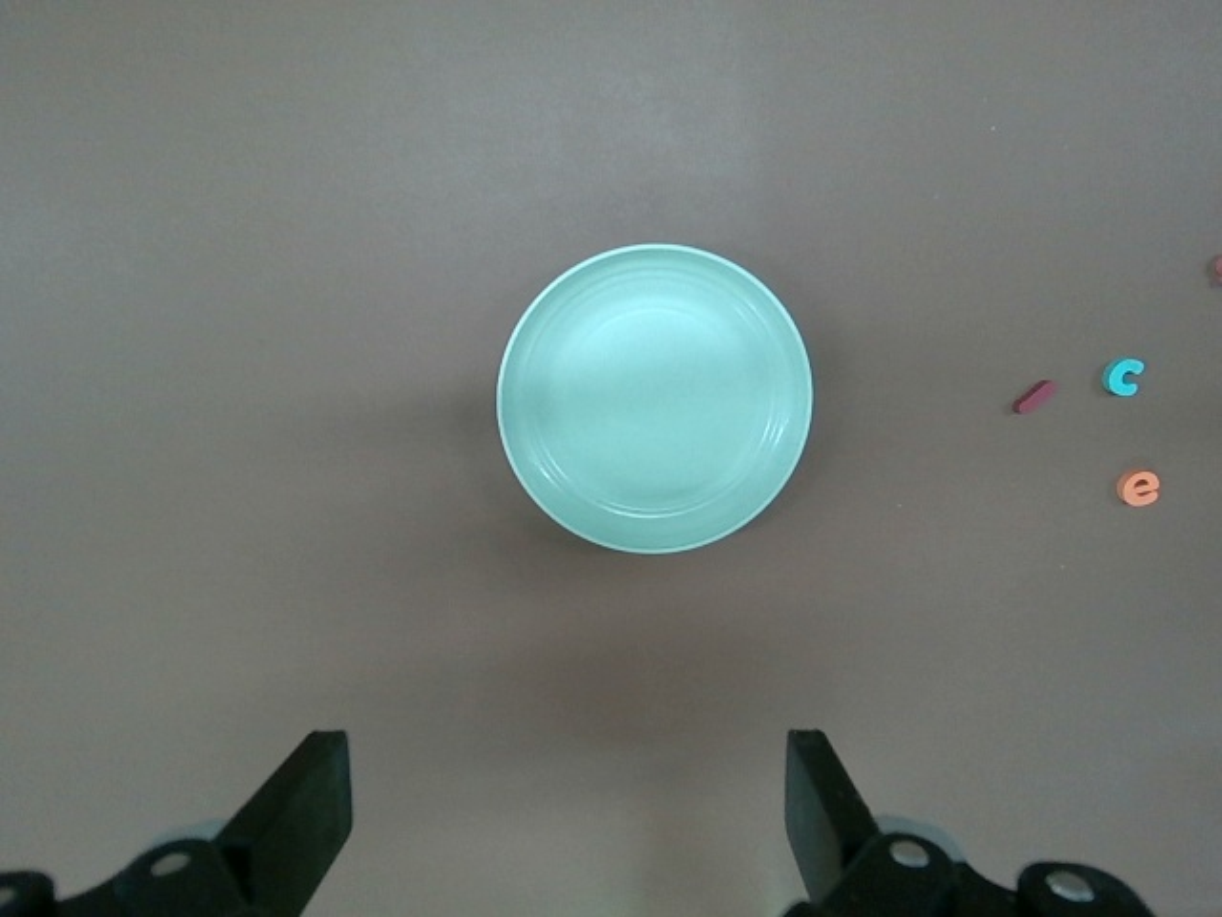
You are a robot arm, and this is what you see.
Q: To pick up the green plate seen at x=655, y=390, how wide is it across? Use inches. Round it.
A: approximately 8 inches
